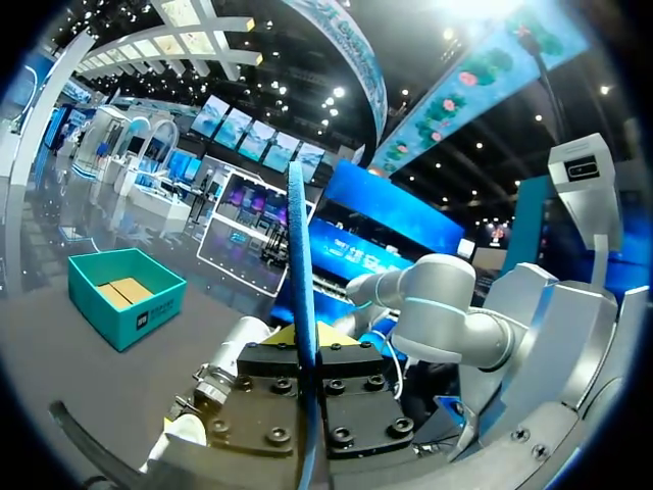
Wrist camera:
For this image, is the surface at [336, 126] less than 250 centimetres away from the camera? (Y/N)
N.
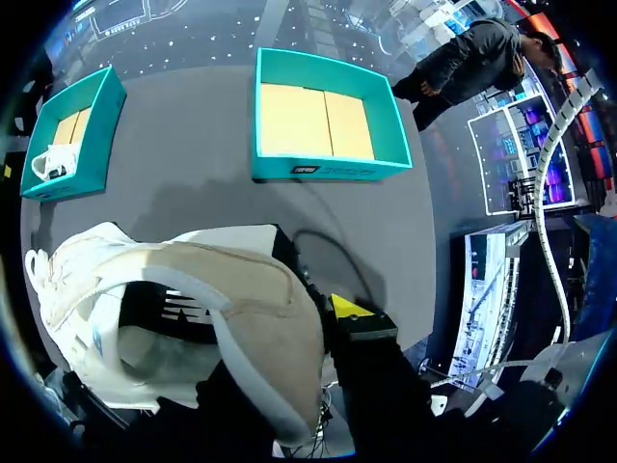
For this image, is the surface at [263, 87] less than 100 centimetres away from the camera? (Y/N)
Y.
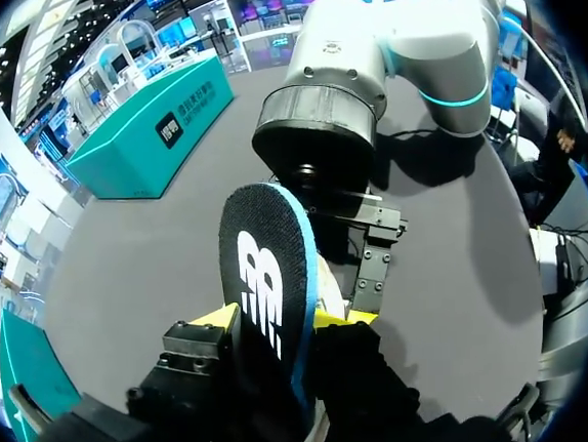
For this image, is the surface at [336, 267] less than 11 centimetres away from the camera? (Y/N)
N.
